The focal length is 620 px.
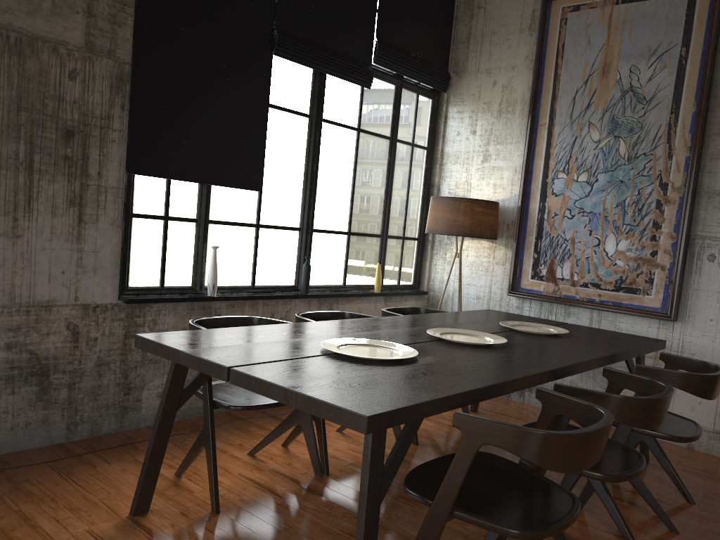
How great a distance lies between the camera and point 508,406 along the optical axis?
6.38 meters

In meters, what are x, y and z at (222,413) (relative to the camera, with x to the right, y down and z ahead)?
(-1.16, 1.04, 5.27)

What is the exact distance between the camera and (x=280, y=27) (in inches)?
206

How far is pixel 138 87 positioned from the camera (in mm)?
4371

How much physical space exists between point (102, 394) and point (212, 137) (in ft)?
6.91

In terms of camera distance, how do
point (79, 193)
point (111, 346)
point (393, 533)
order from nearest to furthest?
1. point (393, 533)
2. point (79, 193)
3. point (111, 346)

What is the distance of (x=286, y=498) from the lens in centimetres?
377

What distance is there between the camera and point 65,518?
3276mm

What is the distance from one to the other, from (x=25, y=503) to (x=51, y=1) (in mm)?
2992

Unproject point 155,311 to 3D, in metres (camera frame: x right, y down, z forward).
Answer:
(-1.54, 0.16, 4.69)

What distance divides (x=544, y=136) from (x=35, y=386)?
5.08 meters

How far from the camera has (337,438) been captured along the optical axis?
491cm

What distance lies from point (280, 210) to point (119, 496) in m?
2.86

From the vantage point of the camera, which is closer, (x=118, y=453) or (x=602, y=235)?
(x=118, y=453)

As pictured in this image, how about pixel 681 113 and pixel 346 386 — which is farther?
pixel 681 113

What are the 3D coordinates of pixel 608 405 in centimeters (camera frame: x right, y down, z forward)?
(119, 55, 298)

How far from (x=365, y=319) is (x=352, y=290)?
1899mm

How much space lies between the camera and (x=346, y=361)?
3.07 meters

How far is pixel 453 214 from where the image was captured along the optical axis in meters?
6.22

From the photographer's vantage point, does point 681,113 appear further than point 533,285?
No

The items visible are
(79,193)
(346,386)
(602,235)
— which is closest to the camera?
(346,386)

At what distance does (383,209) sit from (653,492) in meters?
3.72

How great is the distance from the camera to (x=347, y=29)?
19.1 ft
